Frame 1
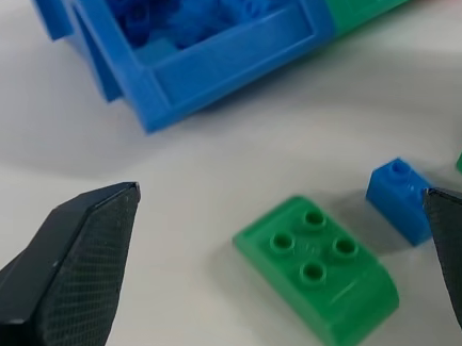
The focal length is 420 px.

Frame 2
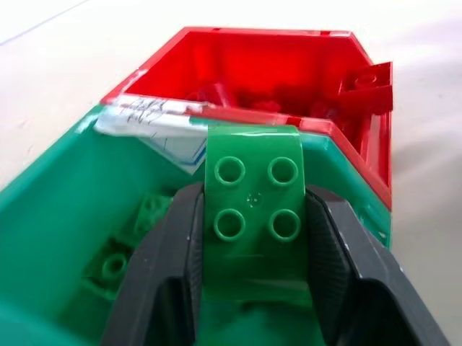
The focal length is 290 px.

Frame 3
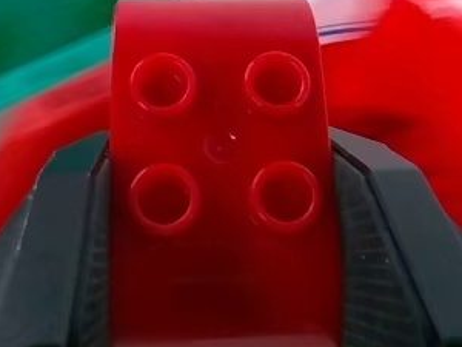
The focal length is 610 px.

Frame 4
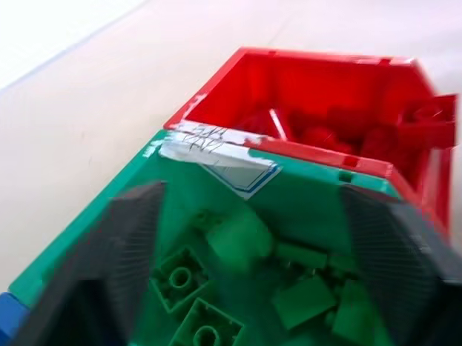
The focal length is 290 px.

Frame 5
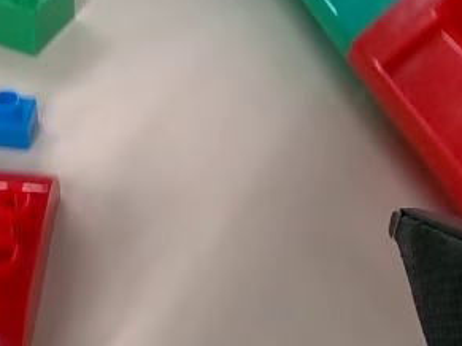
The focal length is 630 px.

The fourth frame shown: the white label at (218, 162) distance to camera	6.6 inches.
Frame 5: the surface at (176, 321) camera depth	6.2 inches.
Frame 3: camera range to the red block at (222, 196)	3.2 inches.
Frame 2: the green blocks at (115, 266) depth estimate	5.9 inches.
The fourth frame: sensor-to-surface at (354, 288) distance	6.2 inches.
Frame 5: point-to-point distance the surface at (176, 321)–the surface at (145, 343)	0.4 inches.
